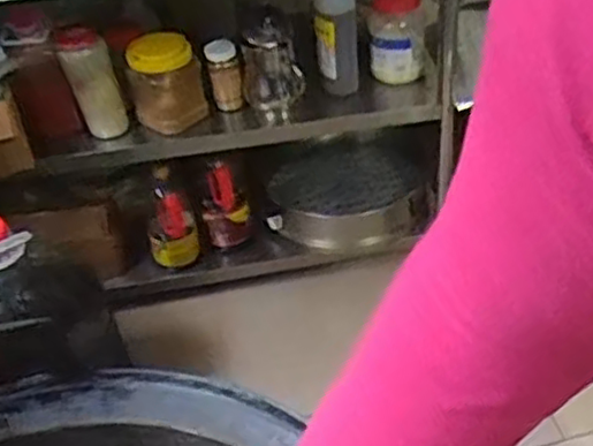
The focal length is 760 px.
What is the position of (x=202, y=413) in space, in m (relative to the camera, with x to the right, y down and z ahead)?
(-0.080, 0.163, 0.662)

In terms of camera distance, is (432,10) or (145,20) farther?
(145,20)

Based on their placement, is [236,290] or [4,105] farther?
[236,290]

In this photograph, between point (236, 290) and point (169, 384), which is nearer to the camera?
point (169, 384)

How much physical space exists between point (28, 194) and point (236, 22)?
579 millimetres

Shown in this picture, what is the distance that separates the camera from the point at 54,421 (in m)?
0.679

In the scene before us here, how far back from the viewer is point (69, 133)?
1535 mm

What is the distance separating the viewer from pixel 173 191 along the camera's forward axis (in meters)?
1.560

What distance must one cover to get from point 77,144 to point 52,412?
876 millimetres

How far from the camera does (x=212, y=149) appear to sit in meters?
1.501

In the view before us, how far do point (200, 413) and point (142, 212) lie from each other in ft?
3.659

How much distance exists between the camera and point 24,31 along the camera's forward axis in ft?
4.611

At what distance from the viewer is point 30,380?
689 mm

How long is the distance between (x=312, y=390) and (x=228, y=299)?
0.296 metres

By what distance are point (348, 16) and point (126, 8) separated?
0.450 m

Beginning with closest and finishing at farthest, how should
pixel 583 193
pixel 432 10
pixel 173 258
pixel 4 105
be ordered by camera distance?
pixel 583 193 → pixel 4 105 → pixel 432 10 → pixel 173 258

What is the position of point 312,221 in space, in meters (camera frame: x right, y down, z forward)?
(0.037, -0.002, 1.621)

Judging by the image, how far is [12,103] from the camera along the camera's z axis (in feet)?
4.287

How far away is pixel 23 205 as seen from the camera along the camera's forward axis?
5.402 feet

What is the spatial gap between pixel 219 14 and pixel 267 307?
0.653 meters

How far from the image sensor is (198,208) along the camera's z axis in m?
1.603

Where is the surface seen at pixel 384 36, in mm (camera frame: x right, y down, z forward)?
(175, -370, 1497)

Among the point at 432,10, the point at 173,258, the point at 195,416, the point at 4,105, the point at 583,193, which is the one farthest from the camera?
the point at 173,258
